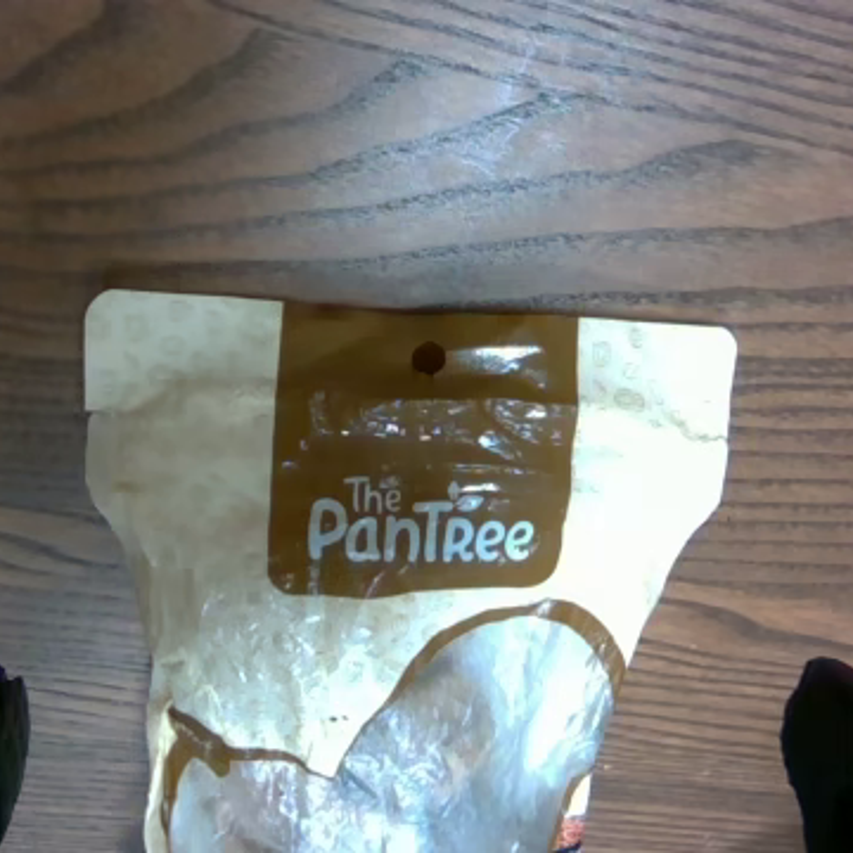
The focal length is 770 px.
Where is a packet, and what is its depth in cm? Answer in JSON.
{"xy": [406, 489], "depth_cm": 17.3}
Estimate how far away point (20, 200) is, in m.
0.171
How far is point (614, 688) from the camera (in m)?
0.210
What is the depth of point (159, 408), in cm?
17.2
